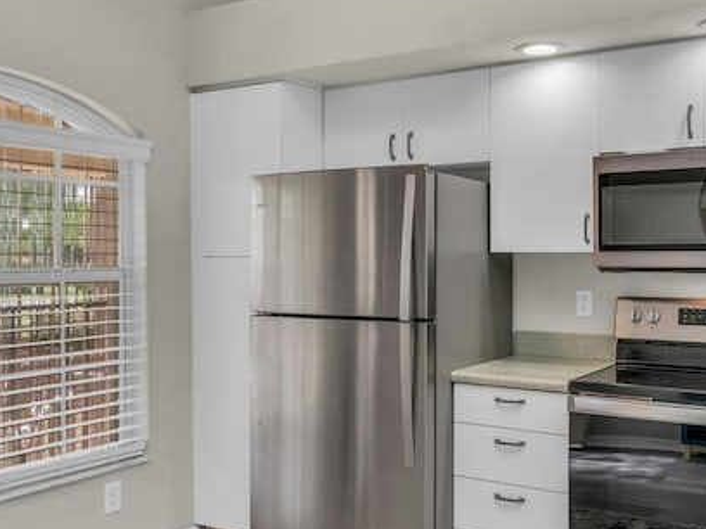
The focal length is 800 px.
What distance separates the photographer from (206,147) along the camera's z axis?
3.61m

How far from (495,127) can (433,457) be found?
1280 millimetres

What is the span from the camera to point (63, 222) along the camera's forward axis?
10.5ft

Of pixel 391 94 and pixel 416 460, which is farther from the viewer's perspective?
pixel 391 94

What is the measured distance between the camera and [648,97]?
2763 millimetres

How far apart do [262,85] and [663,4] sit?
1.69 meters

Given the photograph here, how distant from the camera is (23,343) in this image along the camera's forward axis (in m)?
3.07

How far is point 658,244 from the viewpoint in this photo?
2733 mm

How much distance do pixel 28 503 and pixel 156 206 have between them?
4.15 feet

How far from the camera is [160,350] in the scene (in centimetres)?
353

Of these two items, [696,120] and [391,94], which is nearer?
[696,120]

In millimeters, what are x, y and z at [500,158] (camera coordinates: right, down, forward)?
(577, -414, 3095)

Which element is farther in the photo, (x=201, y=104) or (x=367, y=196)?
(x=201, y=104)

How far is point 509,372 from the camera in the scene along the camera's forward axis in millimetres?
2947

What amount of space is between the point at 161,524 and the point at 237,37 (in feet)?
6.94

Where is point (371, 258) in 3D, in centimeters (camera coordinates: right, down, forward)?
(7, -2, 295)

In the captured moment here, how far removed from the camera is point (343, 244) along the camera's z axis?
3.02 metres

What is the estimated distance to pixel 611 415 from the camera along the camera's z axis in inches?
102

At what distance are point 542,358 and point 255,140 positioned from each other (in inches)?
59.9

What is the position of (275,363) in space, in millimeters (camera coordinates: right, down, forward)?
(-300, 392, 3202)

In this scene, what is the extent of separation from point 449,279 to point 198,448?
147 cm
